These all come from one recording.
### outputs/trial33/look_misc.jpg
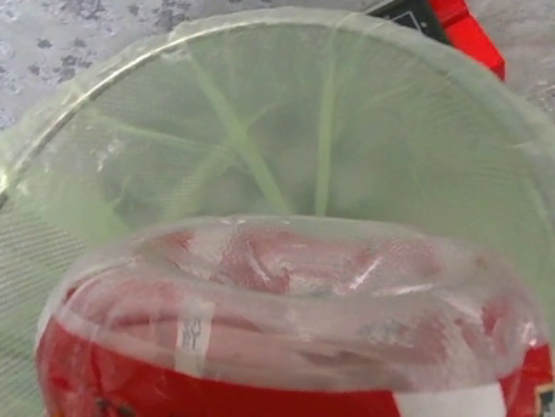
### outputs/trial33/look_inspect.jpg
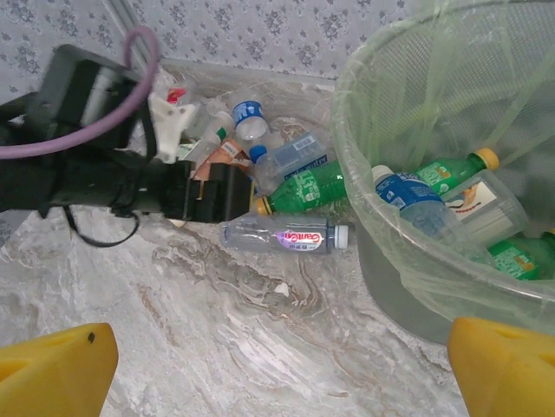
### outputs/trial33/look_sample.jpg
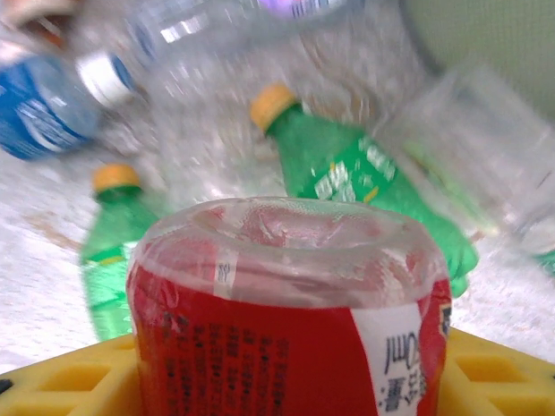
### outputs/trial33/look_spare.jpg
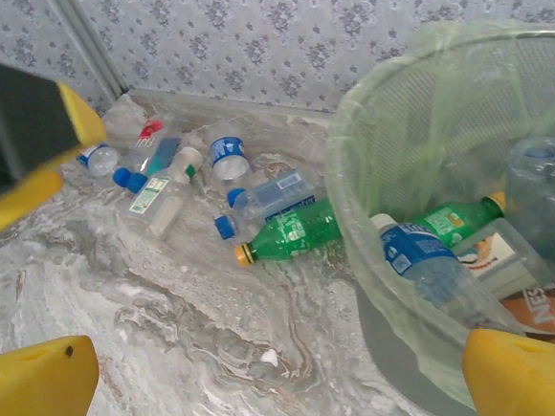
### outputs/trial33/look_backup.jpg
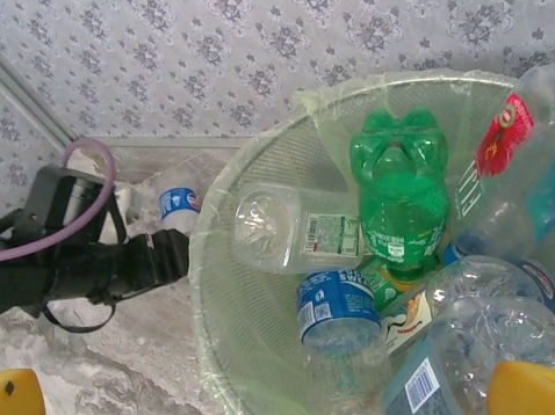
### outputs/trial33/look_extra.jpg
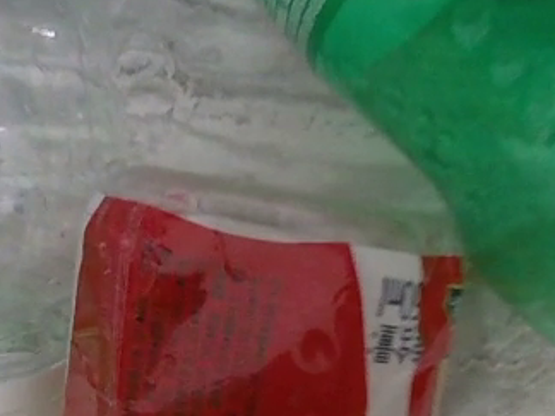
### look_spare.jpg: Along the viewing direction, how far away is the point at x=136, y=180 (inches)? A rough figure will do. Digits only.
24

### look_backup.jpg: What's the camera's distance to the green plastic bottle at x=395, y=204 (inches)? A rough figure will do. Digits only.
12

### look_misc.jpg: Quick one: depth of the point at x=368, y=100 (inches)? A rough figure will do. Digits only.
10

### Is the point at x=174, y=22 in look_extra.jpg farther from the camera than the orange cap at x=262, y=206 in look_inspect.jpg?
nope

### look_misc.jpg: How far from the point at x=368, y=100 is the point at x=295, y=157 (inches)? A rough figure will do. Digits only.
4

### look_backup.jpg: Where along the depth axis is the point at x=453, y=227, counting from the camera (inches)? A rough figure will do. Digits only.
12

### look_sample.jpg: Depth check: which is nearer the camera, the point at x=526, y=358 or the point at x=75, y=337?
point at x=526, y=358

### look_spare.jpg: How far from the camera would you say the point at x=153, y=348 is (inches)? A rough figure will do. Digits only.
19

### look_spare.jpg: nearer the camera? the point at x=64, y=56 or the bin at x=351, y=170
bin at x=351, y=170

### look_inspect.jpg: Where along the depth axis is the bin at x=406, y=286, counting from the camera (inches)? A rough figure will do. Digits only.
9

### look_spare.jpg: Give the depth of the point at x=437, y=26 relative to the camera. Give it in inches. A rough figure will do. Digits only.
11

